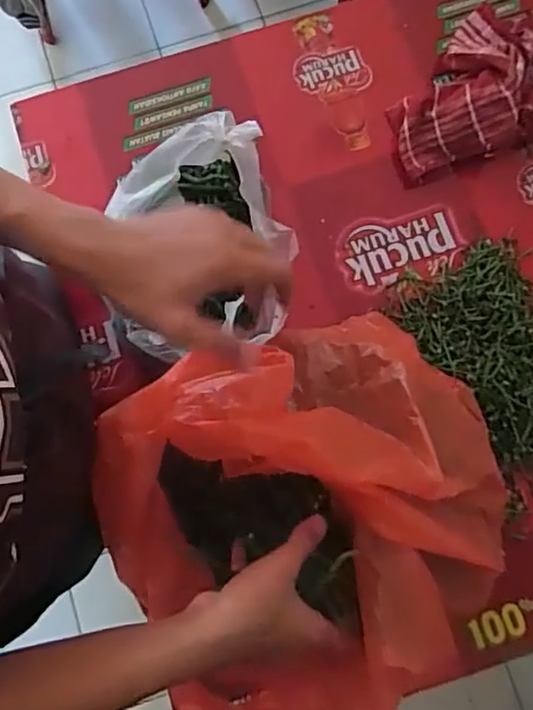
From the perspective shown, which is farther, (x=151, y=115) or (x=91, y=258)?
(x=151, y=115)

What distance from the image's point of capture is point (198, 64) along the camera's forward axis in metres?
0.731

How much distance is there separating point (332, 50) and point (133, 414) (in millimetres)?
551

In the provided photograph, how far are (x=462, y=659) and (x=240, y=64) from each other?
762mm

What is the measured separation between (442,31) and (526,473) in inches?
22.29

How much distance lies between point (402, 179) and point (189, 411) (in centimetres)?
45.7

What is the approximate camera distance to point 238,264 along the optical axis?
0.403 m

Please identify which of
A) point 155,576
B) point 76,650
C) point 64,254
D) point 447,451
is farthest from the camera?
point 447,451

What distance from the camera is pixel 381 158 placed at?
0.747 metres

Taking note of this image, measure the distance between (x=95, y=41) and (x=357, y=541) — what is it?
1.584 meters

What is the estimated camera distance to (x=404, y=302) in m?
0.740

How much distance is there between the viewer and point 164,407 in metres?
0.496

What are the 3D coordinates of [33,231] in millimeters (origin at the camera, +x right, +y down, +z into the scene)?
(-155, -82, 371)

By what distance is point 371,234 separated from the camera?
74.1 centimetres

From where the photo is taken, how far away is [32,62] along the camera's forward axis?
5.188 ft

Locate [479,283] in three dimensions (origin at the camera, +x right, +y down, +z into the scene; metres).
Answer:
(0.254, -0.090, 0.727)

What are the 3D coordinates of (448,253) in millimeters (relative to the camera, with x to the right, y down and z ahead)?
(225, -130, 745)

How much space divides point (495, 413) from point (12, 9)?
136.9 cm

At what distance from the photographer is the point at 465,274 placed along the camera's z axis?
28.85 inches

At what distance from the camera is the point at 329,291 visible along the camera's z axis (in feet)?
2.428

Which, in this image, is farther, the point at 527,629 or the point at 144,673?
the point at 527,629

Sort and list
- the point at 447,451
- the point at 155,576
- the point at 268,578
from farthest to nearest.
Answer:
the point at 447,451
the point at 155,576
the point at 268,578

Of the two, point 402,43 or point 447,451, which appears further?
point 402,43
